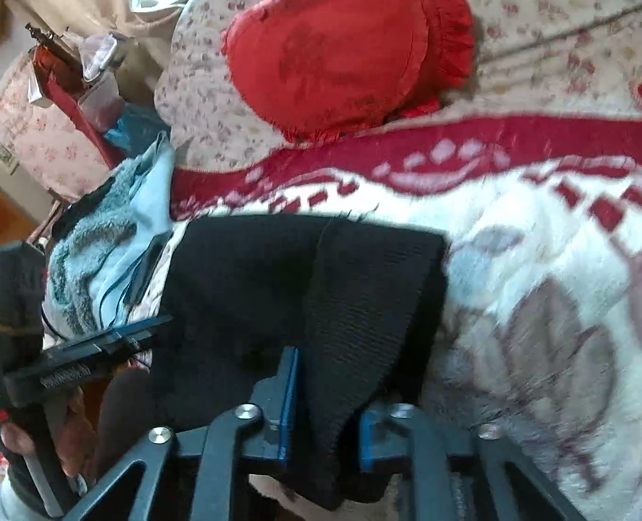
how far is the light blue fleece garment at pixel (102, 242) from the pants at pixel (270, 279) in real life
54.6 centimetres

What's the z-distance of the light blue fleece garment at pixel (102, 242) from the camera?
48.2 centimetres

Which is farther from the spot the photo was taken from, the pants at pixel (270, 279) or pixel (353, 294)?
the pants at pixel (270, 279)

Between pixel (463, 394) and pixel (266, 68), how far is it?
49.0 centimetres

